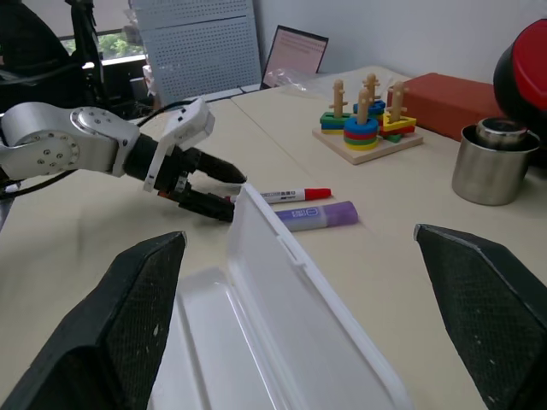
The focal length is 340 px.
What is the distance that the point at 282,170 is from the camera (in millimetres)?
485

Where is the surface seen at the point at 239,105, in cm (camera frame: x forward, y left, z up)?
(73.9, 6.7, 22.6)

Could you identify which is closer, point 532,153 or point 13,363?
point 13,363

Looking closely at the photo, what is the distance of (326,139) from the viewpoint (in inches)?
20.88

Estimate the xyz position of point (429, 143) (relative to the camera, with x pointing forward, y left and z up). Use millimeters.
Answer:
(513, -245, 99)

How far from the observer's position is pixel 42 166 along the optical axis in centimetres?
31.7

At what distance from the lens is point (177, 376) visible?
0.806ft

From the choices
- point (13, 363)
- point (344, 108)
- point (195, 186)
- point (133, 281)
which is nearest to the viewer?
point (133, 281)

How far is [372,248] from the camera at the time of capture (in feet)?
1.124

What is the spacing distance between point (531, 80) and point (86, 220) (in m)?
0.546

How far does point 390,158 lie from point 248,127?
0.271 m

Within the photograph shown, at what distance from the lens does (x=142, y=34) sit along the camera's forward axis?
50.36 inches

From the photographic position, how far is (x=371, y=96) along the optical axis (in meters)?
0.542

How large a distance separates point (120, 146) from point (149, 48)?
1169 millimetres

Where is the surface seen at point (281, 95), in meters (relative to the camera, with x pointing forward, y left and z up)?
(0.770, -0.027, 0.259)

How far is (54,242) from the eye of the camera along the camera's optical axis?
1.283 ft

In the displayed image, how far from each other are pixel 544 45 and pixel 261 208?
0.411 meters

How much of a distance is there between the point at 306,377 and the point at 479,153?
1.003 feet

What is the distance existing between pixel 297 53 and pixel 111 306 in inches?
45.05

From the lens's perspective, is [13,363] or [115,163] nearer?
[13,363]

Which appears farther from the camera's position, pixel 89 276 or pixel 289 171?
pixel 289 171

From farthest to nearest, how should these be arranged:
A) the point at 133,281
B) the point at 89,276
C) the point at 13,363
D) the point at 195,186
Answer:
the point at 195,186, the point at 89,276, the point at 13,363, the point at 133,281

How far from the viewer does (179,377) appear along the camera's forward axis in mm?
244
